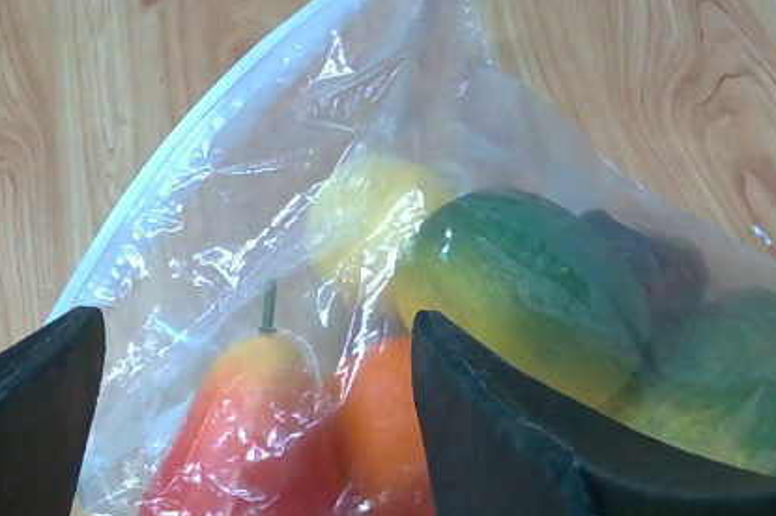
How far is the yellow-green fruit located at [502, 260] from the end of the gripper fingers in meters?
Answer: 0.084 m
